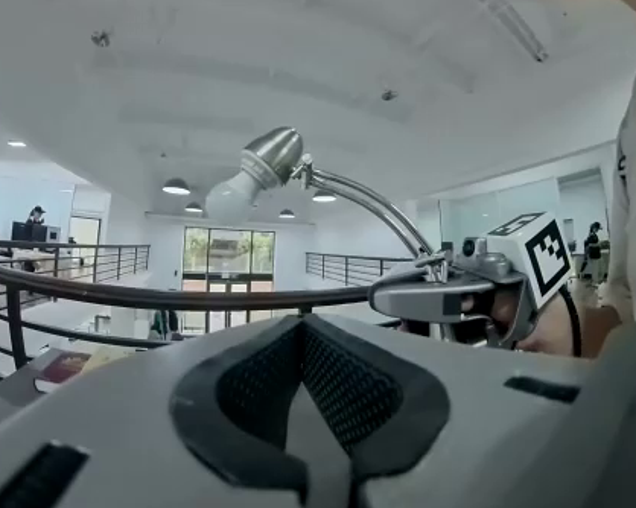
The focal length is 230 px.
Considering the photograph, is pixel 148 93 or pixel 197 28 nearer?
pixel 197 28

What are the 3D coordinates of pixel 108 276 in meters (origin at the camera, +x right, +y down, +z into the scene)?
(-4.956, 0.779, 4.352)

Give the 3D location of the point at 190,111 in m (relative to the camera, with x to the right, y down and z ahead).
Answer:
(-2.378, -2.593, 3.353)

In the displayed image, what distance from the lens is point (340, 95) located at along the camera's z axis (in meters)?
3.196

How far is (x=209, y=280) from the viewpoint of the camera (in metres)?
7.935

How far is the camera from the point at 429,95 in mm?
3051

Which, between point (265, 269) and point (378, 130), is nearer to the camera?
point (378, 130)

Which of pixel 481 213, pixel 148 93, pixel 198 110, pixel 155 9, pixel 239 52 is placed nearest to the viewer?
pixel 155 9

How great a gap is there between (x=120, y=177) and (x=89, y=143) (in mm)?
1655

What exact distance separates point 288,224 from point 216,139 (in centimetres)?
479.3

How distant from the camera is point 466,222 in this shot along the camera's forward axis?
17.239ft

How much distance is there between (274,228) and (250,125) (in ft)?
16.189

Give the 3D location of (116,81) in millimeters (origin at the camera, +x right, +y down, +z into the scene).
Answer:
(-3261, -2637, 2196)

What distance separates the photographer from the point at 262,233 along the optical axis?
27.930 feet

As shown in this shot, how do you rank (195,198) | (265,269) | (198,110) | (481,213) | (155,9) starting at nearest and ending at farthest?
(155,9), (198,110), (481,213), (195,198), (265,269)

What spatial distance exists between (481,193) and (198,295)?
20.210ft

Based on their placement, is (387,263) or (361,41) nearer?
(361,41)

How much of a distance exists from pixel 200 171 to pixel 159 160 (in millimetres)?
1181

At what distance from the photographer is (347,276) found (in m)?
6.727

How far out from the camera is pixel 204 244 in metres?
7.730

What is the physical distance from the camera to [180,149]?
4.648 m

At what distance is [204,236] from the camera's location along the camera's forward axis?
7700 mm

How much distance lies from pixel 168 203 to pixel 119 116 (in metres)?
3.883
